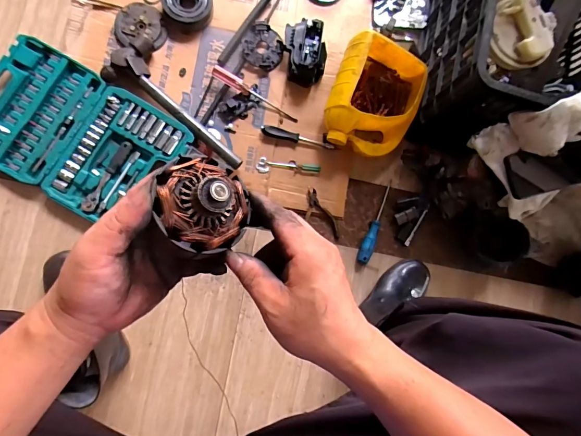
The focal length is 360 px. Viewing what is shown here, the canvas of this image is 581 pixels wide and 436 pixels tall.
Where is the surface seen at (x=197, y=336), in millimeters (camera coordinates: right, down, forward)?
(-186, 239, 724)

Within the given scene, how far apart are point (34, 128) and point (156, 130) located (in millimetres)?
231

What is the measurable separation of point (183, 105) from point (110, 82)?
0.144m

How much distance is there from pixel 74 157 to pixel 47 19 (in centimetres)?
31.9

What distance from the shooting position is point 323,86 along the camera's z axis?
0.782 meters

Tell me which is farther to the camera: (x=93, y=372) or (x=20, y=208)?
(x=20, y=208)

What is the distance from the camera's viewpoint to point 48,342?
25.3cm

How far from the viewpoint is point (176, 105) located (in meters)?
0.715

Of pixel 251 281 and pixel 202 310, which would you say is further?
pixel 202 310

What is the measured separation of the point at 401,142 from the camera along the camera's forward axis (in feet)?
2.583

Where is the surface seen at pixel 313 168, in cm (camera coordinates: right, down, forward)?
(4.9, -10.6, 76.6)

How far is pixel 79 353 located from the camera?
0.900 feet

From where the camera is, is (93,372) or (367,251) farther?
(367,251)

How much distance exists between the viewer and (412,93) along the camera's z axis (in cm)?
77.3

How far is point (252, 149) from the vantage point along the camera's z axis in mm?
754

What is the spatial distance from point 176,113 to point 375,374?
2.065 feet

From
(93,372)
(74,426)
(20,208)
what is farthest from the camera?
(20,208)

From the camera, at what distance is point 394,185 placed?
814mm

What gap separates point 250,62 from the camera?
766 millimetres

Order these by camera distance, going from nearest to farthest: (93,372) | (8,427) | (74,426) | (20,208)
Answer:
(8,427)
(74,426)
(93,372)
(20,208)

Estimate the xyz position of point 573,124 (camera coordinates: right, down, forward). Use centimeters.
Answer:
(43.3, -14.2, 54.9)

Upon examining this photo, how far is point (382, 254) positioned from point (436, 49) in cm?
43.8

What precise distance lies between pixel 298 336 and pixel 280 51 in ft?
2.249
